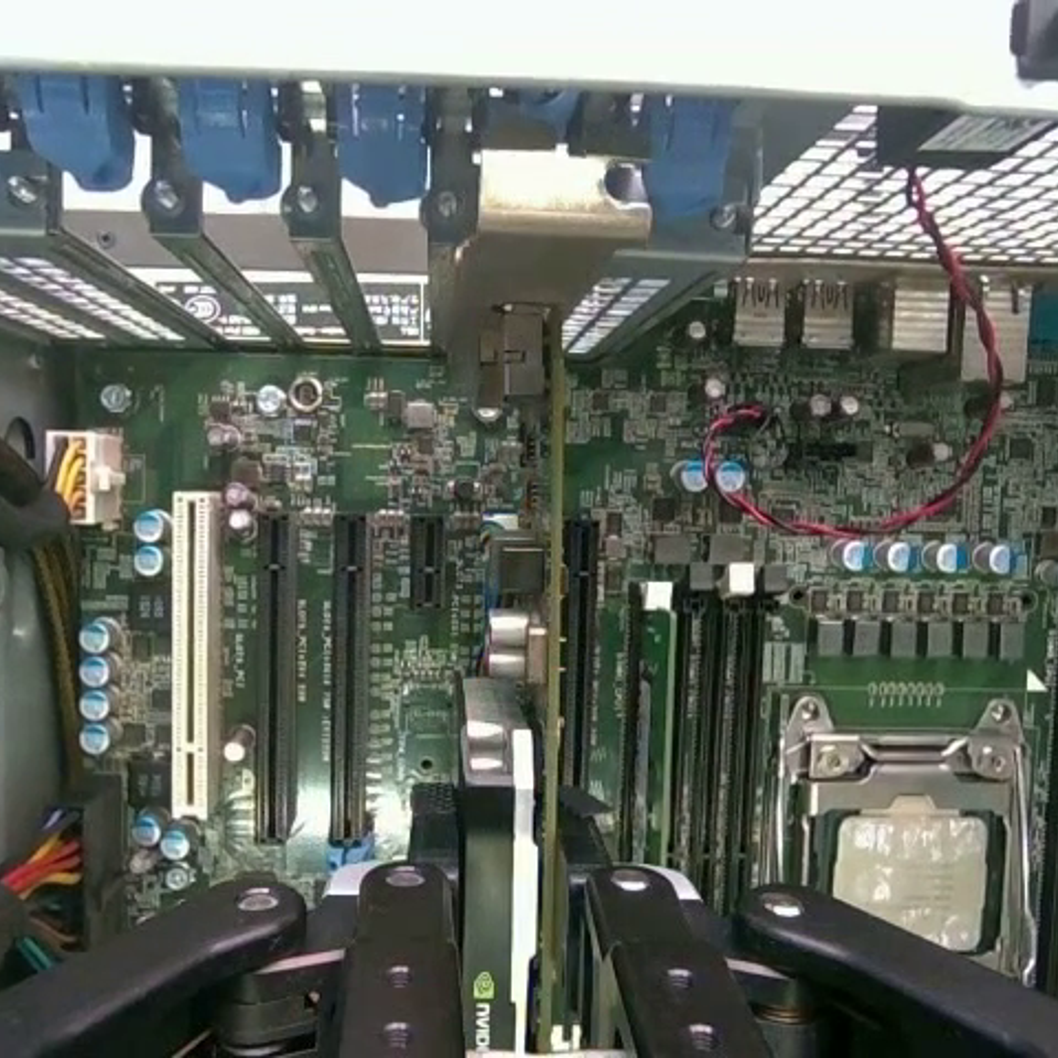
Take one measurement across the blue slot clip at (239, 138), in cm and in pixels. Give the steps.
Actual size: about 1.2 cm
Edges: (181, 143), (276, 135)
Apparent size = sqrt((276 - 181)^2 + (143 - 135)^2) = 95 px
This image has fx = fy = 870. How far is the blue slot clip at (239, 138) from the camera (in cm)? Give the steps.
Depth = focal length * actual size / apparent size = 870 * 1.2 / 95 = 11.0 cm
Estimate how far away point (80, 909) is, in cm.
21.7
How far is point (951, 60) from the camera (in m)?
0.087
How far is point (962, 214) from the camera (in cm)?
16.6
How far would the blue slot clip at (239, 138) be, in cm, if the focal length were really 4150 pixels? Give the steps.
Depth = focal length * actual size / apparent size = 4150 * 1.2 / 95 = 52.4 cm
